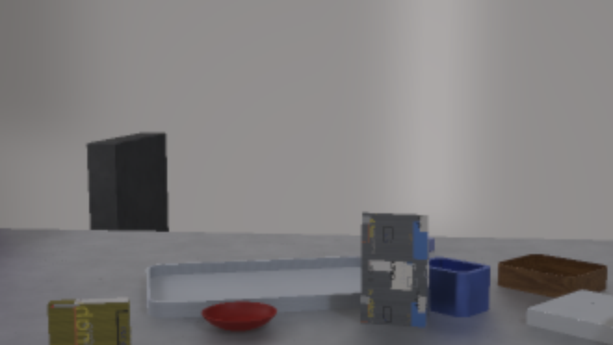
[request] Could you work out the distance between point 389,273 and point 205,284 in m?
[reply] 0.293 m
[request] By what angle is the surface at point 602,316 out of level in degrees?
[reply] 2°
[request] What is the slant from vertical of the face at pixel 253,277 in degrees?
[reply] 88°
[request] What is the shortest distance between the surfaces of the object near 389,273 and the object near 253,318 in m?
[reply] 0.094 m
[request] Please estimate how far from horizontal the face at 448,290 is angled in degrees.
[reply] 90°
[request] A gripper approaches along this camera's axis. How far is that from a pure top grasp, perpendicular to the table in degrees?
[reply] 84°
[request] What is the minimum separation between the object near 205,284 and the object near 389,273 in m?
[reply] 0.009 m
